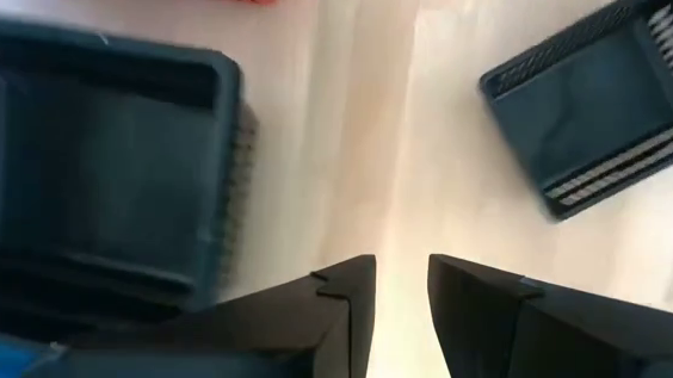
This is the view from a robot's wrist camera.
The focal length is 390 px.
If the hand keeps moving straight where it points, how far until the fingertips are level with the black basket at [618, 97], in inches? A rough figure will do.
8 in
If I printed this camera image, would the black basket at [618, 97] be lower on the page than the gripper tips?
no
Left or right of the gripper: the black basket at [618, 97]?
right
